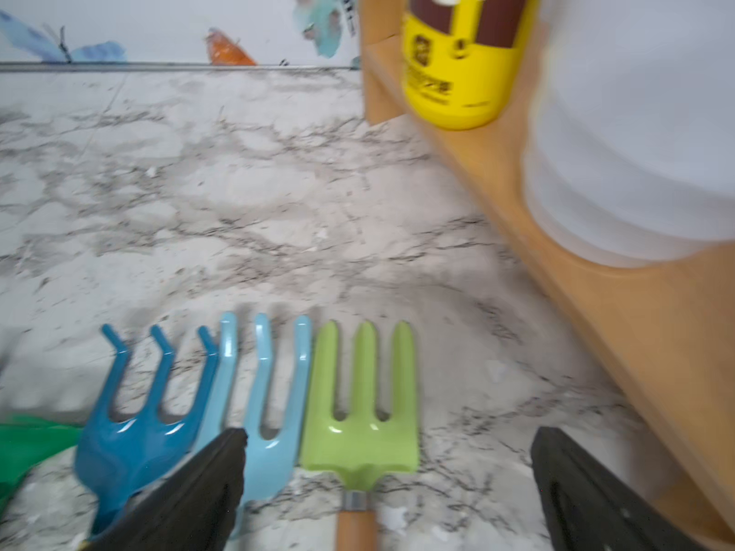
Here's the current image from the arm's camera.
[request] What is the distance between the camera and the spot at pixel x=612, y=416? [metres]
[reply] around 0.19m
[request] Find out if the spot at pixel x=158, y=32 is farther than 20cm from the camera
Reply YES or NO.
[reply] YES
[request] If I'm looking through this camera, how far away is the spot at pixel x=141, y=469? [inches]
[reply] around 7in
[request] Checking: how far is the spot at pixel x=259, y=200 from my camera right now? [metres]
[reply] around 0.27m
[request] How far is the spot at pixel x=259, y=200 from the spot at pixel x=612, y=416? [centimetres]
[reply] around 30cm
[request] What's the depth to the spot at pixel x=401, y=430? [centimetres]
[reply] around 19cm
